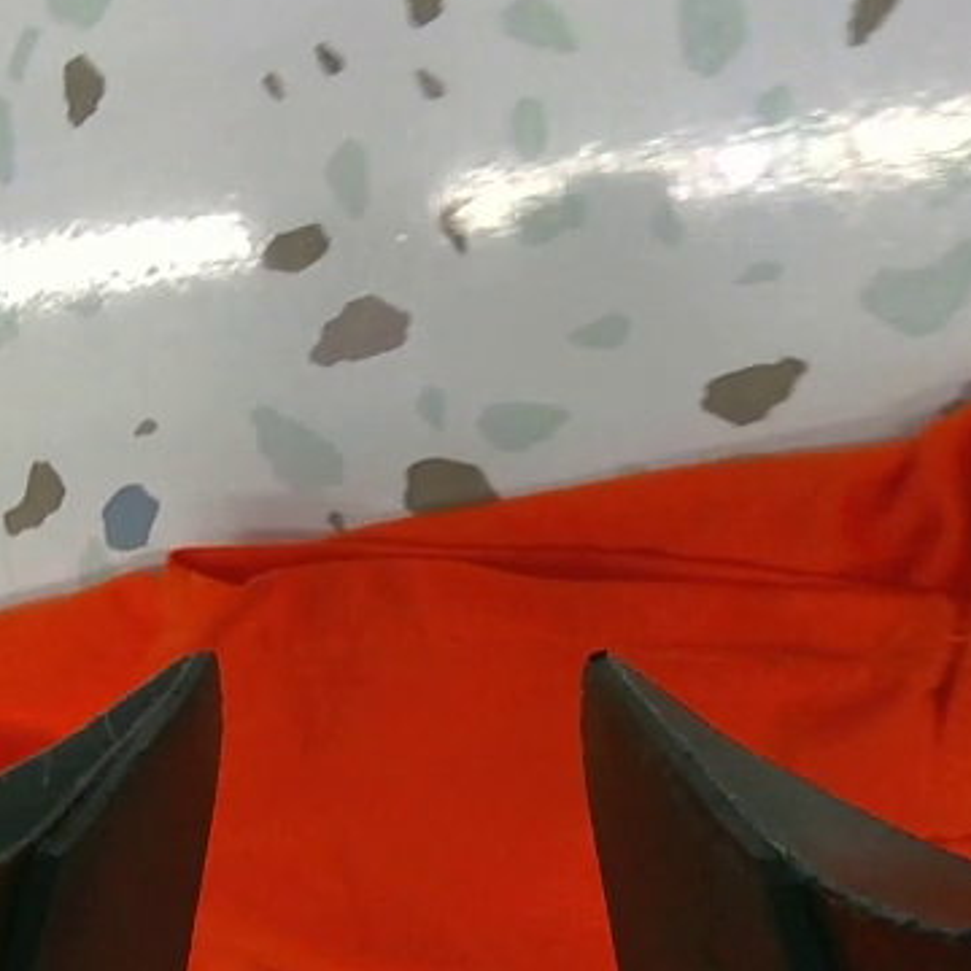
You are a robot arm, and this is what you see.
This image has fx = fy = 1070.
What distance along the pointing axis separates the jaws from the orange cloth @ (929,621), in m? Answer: 0.031 m more.
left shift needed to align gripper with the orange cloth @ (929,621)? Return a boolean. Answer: false
